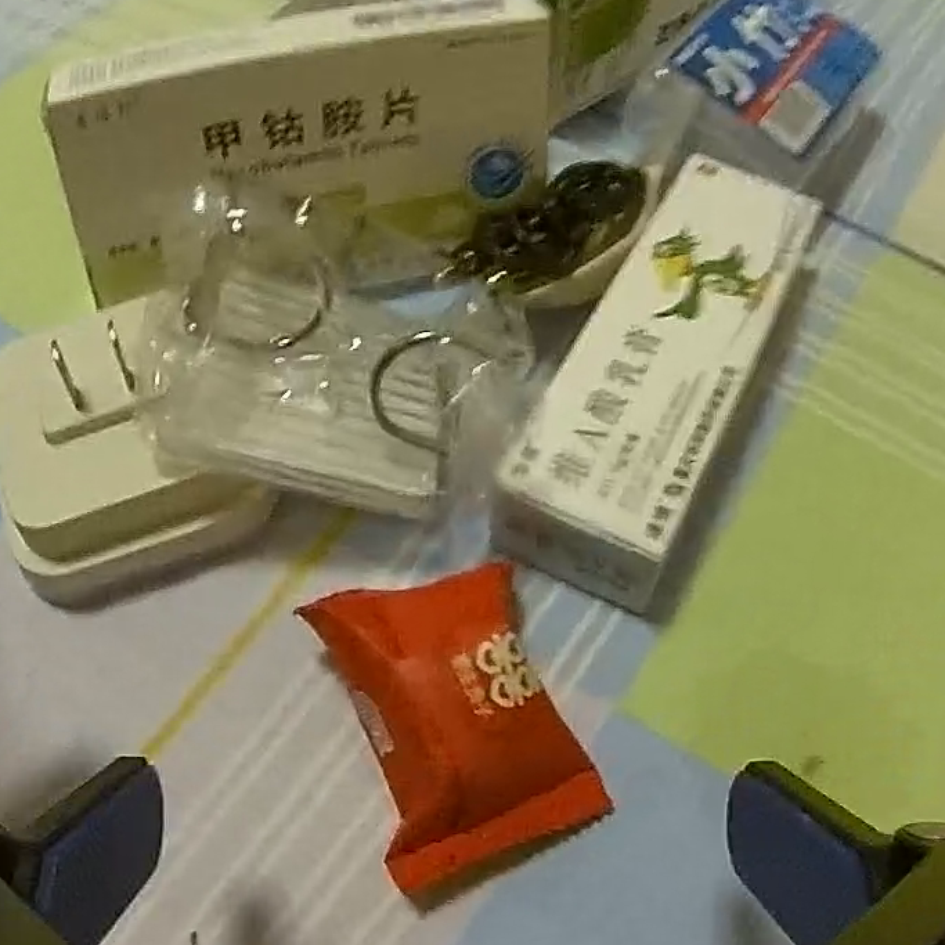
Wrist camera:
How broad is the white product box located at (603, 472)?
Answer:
39 mm
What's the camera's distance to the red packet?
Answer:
189 mm
